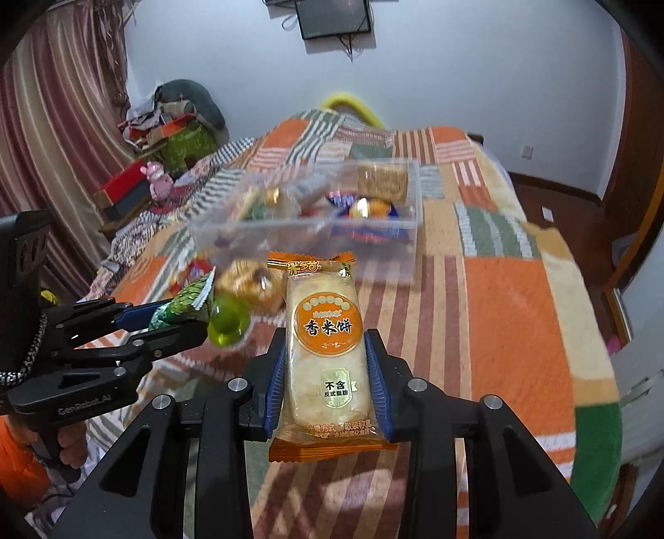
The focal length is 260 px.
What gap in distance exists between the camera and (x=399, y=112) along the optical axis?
4.280 feet

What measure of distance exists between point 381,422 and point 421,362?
0.12 meters

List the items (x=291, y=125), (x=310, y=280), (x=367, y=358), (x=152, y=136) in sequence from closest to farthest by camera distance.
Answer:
(x=367, y=358)
(x=310, y=280)
(x=291, y=125)
(x=152, y=136)

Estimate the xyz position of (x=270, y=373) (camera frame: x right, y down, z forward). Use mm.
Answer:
(-19, 35, 85)

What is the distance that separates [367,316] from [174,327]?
15.7 centimetres

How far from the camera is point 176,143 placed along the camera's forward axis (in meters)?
1.30

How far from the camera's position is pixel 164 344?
123 millimetres

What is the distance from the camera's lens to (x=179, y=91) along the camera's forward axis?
1231 millimetres

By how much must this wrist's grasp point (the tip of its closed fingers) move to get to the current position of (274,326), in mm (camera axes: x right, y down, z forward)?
(-47, 10, 102)

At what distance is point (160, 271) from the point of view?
362 mm

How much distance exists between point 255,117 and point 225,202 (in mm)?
1578

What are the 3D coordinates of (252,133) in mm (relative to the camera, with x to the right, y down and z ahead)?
(-519, -1029, 1604)

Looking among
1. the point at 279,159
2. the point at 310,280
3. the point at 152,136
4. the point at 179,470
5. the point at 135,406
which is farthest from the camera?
the point at 152,136

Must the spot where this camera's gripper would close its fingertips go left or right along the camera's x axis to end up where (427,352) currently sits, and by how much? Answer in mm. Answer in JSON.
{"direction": "right", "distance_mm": 80}

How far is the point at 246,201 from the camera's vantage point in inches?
12.30

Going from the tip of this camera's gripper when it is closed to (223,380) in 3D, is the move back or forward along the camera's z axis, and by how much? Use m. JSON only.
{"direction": "forward", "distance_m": 0.067}

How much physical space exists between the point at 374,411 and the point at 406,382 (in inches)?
0.74

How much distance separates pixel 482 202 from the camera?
15.81 inches

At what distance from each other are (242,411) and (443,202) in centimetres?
34.6

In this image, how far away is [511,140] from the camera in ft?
3.86

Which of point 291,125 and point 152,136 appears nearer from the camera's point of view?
point 291,125

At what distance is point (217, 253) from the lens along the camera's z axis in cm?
28.8

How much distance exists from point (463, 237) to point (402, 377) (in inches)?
9.17

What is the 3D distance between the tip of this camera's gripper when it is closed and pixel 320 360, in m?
0.03

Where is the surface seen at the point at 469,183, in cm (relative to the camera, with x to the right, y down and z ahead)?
(30.5, -19.2, 45.2)

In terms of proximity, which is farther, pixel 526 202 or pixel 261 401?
pixel 526 202

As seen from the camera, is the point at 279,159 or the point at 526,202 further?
the point at 526,202
